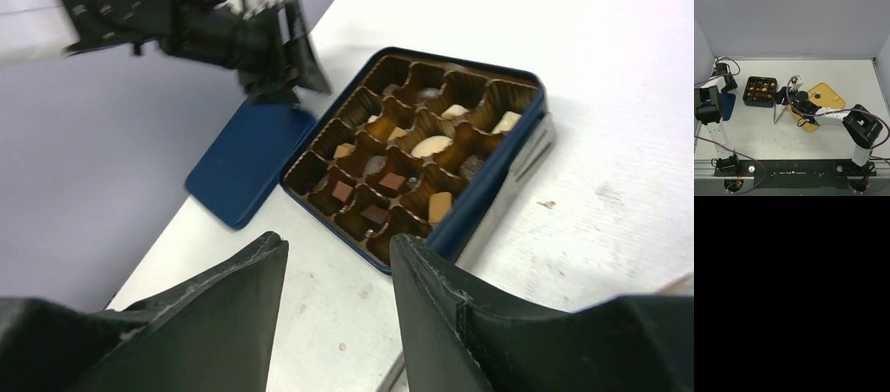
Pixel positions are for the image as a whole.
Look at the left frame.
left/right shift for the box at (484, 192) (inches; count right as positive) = 4.0
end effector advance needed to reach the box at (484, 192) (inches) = 3.1
